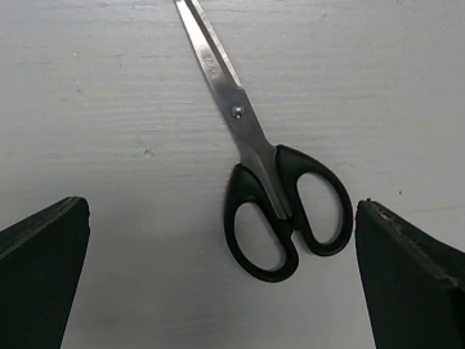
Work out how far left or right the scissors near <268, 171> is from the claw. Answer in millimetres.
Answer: right by 20 millimetres
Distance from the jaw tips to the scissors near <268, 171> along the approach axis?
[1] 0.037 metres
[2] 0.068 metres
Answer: [2] 0.068 metres
